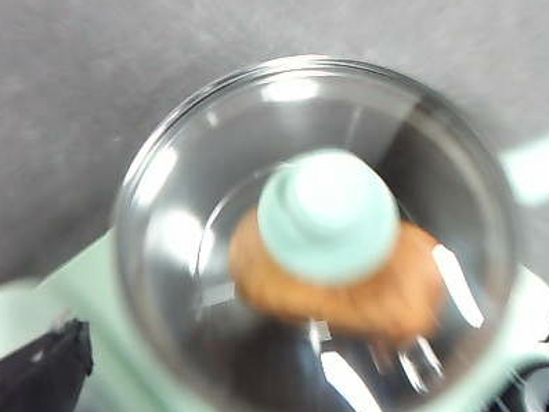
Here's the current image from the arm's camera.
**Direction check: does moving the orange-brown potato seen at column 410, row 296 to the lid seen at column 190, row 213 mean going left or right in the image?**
left

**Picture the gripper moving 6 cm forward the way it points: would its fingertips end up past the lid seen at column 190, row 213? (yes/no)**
no

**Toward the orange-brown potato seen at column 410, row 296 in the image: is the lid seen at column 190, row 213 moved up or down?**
down

